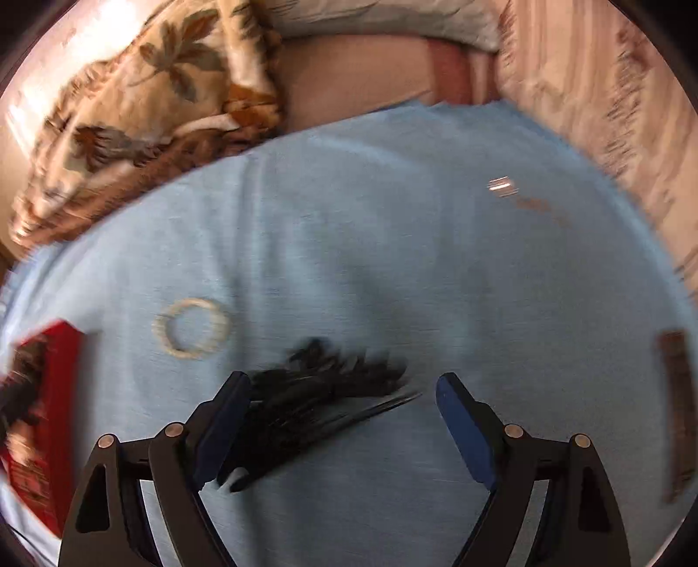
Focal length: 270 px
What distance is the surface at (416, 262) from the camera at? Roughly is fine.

7 in

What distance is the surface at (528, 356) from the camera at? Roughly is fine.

5 in

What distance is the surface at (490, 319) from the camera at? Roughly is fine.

6 in

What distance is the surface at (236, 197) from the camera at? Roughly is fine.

10 in

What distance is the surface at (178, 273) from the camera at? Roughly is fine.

8 in

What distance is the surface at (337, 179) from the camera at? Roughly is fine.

9 in

